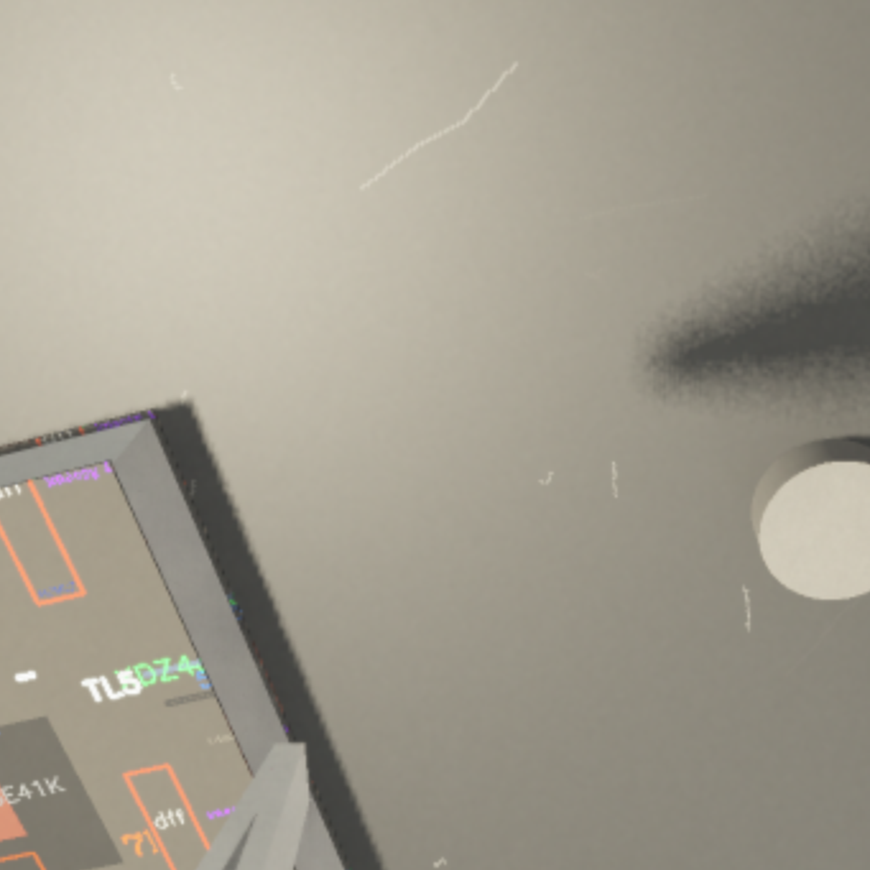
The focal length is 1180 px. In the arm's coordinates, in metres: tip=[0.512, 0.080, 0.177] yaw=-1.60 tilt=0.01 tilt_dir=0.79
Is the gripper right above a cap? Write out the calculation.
Cap: pixel (833, 519)
Going straight down, the gripper lands at: (590, 414)
Gap right in the image ≈ 0.054 m
Gap up in the image ≈ -0.019 m
Image right, in the arm's axes = (cos(yaw), sin(yaw)) = (cos(-1.60), sin(-1.60)) = (-0.029, -1.000)
Image up, in the arm's axes = (-sin(yaw), cos(yaw)) = (1.000, -0.029)
Move = gap right * image right + gap up * image up = 0.054 * (-0.029, -1.000) + (-0.019) * (1.000, -0.029) = (-0.021, -0.053) m
New position = tip + move = (0.512, 0.080) + (-0.021, -0.053) = (0.491, 0.027) m
Length of the move = sqrt((-0.021)^2 + (-0.053)^2) = 0.057 m
Lined up (within 0.02 m)? 0.057 >= 0.02, so no
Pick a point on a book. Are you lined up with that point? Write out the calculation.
Book: pixel (77, 697)
Going straight down, the gripper lands at: (590, 414)
Gap right in the image ≈ -0.114 m
Gap up in the image ≈ -0.059 m
Image right, in the arm's axes = (cos(yaw), sin(yaw)) = (cos(-1.60), sin(-1.60)) = (-0.029, -1.000)
Image up, in the arm's axes = (-sin(yaw), cos(yaw)) = (1.000, -0.029)
Move = gap right * image right + gap up * image up = -0.114 * (-0.029, -1.000) + (-0.059) * (1.000, -0.029) = (-0.056, 0.116) m
New position = tip + move = (0.512, 0.080) + (-0.056, 0.116) = (0.456, 0.196) m
Length of the move = sqrt((-0.056)^2 + 0.116^2) = 0.129 m
Lined up (within 0.02 m)? 0.129 >= 0.02, so no
